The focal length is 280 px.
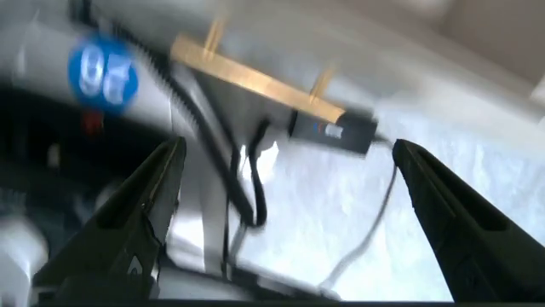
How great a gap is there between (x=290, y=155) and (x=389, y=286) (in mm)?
632

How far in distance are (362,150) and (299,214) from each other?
27.6 centimetres

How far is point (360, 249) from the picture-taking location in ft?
3.010

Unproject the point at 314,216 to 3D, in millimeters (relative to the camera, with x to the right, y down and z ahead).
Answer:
(132, 193, 857)

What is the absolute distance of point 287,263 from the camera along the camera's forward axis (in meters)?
0.931

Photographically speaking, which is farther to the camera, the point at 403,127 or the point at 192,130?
the point at 403,127

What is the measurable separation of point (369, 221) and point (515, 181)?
42.8 centimetres

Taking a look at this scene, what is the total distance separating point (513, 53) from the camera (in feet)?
0.684

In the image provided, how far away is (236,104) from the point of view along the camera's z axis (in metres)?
0.699

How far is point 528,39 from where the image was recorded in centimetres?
20.0

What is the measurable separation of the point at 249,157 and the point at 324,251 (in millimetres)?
418

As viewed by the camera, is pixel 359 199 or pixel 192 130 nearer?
pixel 192 130

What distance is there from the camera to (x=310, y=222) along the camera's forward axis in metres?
0.867

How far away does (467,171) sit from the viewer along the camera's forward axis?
2.570ft

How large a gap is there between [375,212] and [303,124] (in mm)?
387

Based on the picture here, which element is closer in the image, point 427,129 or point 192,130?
point 192,130

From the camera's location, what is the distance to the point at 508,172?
0.787 meters

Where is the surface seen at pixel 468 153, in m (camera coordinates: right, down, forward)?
(0.541, -0.001, 0.760)

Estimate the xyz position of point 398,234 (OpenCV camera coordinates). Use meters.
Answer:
(0.407, 0.263, 0.894)

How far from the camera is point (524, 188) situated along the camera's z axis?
809 millimetres

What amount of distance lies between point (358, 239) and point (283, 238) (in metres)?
0.243
